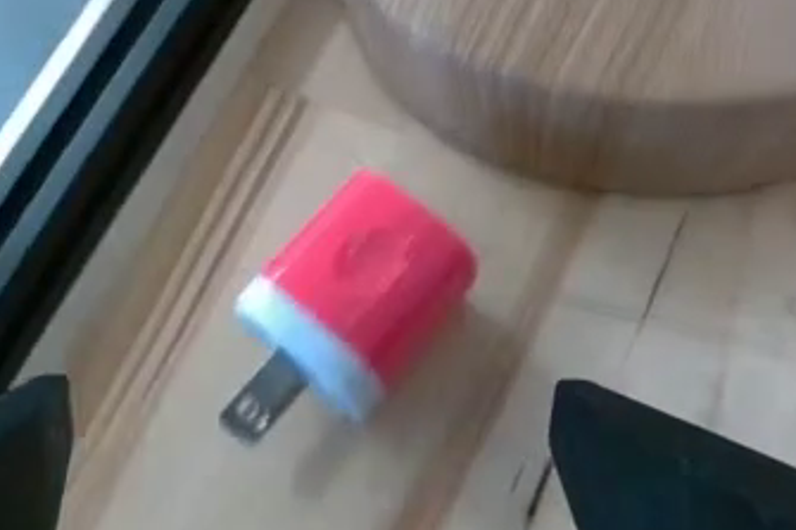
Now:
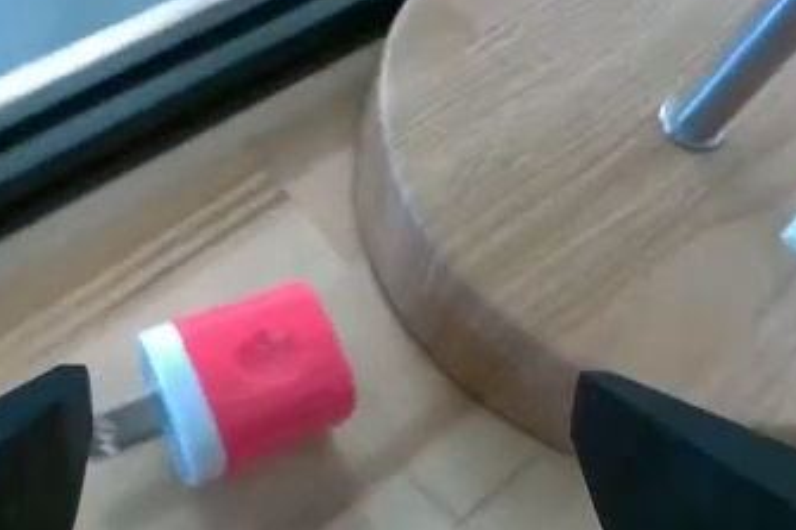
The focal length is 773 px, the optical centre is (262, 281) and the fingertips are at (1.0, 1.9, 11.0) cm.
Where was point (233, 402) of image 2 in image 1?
[357, 321]
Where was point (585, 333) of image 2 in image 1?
[675, 61]
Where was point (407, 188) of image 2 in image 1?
[415, 24]
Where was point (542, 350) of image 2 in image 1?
[636, 106]
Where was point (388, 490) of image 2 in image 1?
[553, 324]
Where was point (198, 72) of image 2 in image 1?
[164, 27]
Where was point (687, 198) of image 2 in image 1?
out of view
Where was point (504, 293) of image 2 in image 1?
[567, 70]
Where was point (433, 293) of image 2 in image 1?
[495, 109]
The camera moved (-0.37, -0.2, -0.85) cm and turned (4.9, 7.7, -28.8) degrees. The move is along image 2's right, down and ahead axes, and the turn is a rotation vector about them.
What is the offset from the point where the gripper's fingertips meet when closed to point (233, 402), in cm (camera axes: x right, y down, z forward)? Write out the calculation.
Match in image 1: (357, 321)
Lens distortion: small
With the camera's turn undone = (357, 321) rotated by (-4.9, -7.7, 28.8) degrees = (210, 400)
Disparity in x = 210 − 233 = -23 px
Pixels from centre = 210 − 262 = -52 px
Depth = (focal length × move right − pixels from centre × move ahead) / disparity = (773 × (-0.37) − (-52) × (-0.85)) / (-23) = (-286.01 − 44.2) / (-23) = -330.21 / (-23) = 14.4 cm
Right of the camera = (x − centre x) × depth / focal length = (233 − 262) × 14.4 / 773 = -0.5 cm
Down from the camera = (y − centre y) × depth / focal length = (402 − 281) × 14.4 / 773 = 2.3 cm
Offset = (right, down, depth) − fingertips = (-0.5, 2.3, 14.4) − (1.0, 1.9, 11.0) = (-1.5, 0.4, 3.4) cm
Between the fingers? no
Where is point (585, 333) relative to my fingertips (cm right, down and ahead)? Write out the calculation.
Match in image 1: (675, 61)
Lens distortion: small
With the camera's turn undone = (675, 61) rotated by (-4.9, -7.7, 28.8) degrees = (584, 324)
Disparity in y = 324 − 333 = -9 px, too small to triangulate
Estimated depth ≈ 14.1 cm
Right of the camera = (x − centre x) × depth / focal length = (585 − 262) × 14.1 / 773 = 5.9 cm
Down from the camera = (y − centre y) × depth / focal length = (333 − 281) × 14.1 / 773 = 0.9 cm
Offset = (right, down, depth) − fingertips = (5.9, 0.9, 14.1) − (1.0, 1.9, 11.0) = (4.9, -1.0, 3.1) cm
Between the fingers? no
